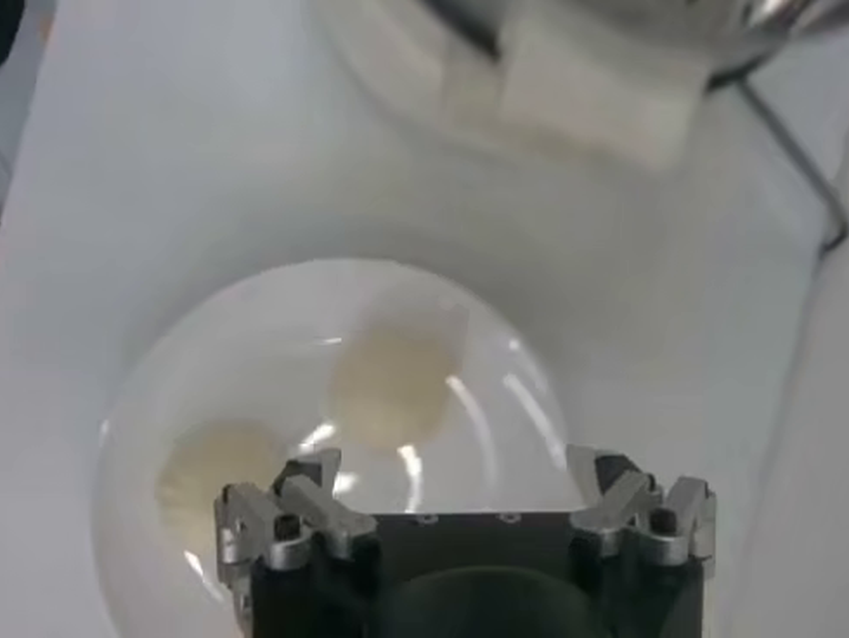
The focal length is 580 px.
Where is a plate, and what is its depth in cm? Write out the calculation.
Location: (245, 371)
Opposite edges: (94, 512), (529, 349)
Apparent span = sqrt((529 - 94)^2 + (512 - 349)^2) = 465 px
Physical span: about 29.4 cm
Depth = focal length * physical span / apparent span = 580 * 29.4 / 465 = 36.7 cm
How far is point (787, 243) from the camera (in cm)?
47.5
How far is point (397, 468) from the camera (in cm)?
39.8
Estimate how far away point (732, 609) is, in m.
0.48
